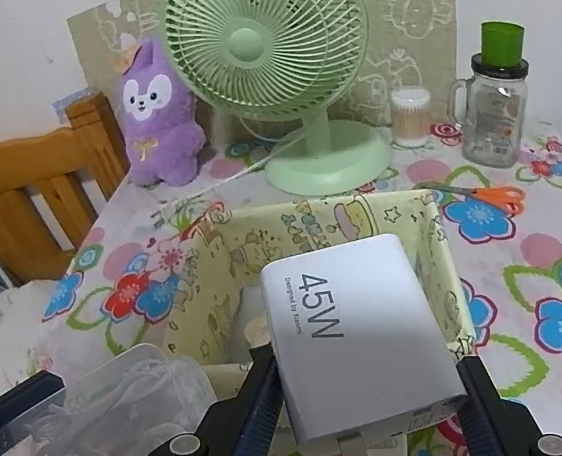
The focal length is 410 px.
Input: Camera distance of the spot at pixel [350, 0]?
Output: 32.7 cm
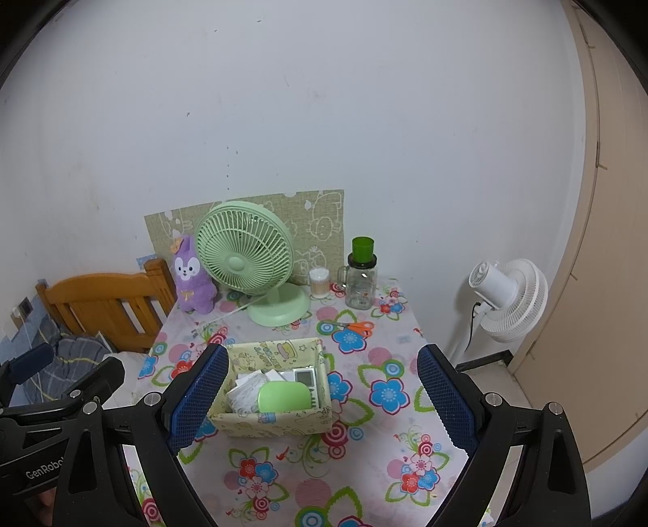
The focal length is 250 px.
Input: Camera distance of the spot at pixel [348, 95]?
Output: 48.4 cm
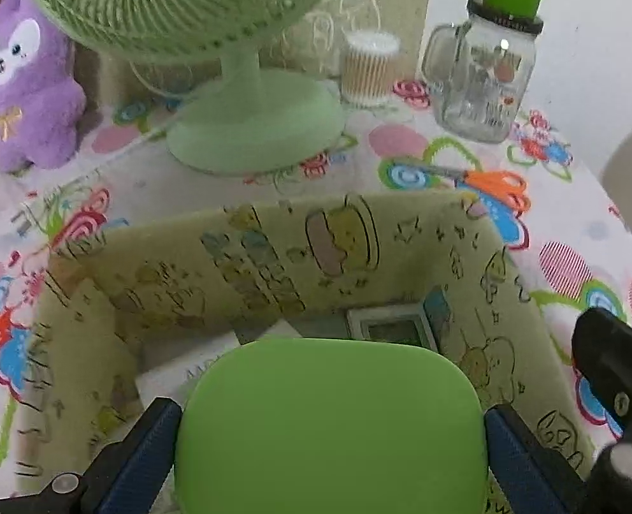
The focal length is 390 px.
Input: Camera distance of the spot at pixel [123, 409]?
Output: 16.9 cm
